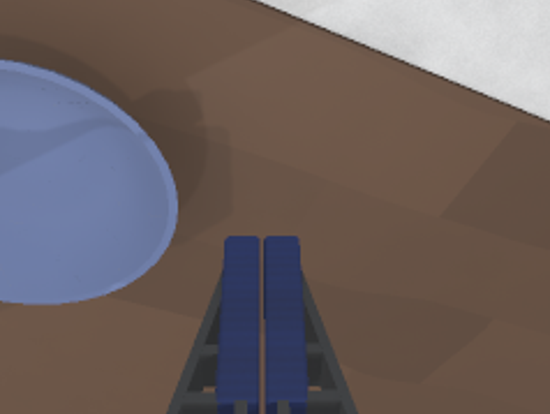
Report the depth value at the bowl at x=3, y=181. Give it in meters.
0.237 m, roughly.
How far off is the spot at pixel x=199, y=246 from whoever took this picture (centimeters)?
26.9 cm or so.
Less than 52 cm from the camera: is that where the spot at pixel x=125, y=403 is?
Yes
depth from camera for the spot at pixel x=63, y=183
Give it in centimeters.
23.9 cm or so.
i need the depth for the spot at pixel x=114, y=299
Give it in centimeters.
Roughly 29.1 cm.
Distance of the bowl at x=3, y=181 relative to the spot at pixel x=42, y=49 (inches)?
Best guess: 2.3 in.
